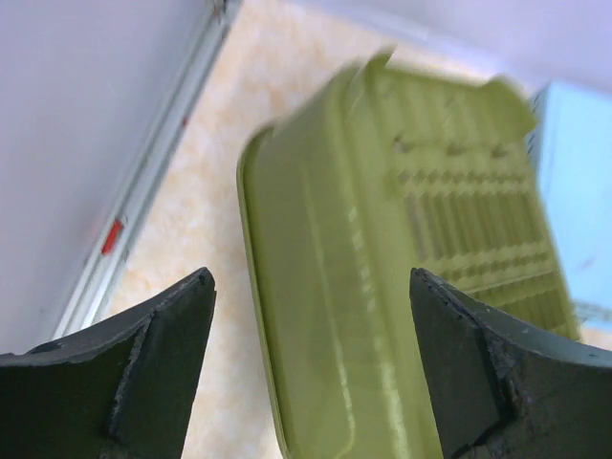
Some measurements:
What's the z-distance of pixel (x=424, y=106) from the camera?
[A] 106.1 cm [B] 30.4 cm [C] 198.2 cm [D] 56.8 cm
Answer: B
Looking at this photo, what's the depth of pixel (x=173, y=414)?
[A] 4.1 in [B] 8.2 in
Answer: A
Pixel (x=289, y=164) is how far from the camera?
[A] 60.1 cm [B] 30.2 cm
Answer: B
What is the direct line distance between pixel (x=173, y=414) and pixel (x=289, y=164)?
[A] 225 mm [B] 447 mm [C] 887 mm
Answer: A
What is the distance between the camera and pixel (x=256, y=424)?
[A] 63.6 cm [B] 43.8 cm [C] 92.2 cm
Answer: B
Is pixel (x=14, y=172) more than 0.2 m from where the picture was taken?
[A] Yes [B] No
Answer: A
